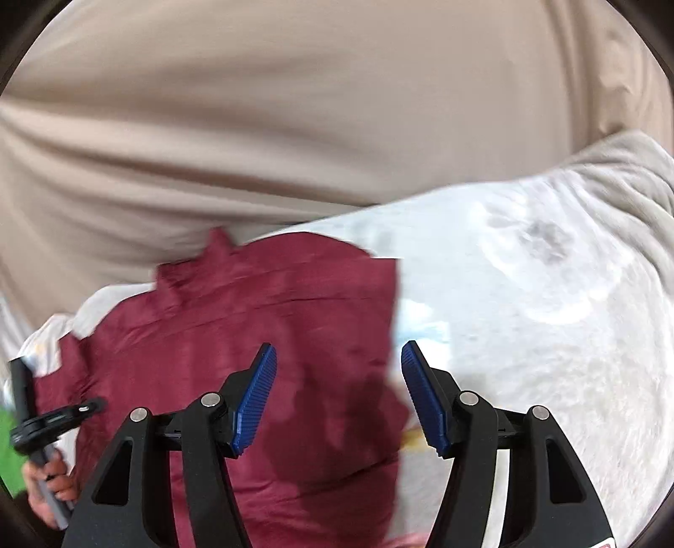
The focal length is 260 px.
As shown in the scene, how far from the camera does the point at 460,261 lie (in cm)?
23.4

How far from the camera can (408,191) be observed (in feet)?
0.982

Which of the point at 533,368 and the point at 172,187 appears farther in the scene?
the point at 172,187

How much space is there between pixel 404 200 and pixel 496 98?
0.185 metres

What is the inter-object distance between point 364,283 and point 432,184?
172 millimetres

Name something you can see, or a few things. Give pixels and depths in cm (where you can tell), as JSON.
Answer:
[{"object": "grey blanket", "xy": [632, 168]}, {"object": "beige curtain", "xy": [274, 118], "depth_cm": 22.3}, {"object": "white sheet", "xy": [527, 337], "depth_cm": 16.5}]

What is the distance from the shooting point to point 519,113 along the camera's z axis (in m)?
0.215

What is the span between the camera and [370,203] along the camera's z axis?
312mm

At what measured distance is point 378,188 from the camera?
29.3 centimetres

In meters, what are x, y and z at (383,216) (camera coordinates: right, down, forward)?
(0.055, -0.082, 0.306)

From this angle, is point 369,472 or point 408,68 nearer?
point 369,472

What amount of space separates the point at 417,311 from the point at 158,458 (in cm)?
20.5

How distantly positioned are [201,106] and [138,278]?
0.331m

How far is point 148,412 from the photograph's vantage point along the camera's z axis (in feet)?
0.205

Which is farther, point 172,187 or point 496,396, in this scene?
point 172,187

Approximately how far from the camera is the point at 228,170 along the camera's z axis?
0.253 meters

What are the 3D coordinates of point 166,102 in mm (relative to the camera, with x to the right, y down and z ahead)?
(-188, -198, 186)

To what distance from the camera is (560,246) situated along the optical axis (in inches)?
7.71
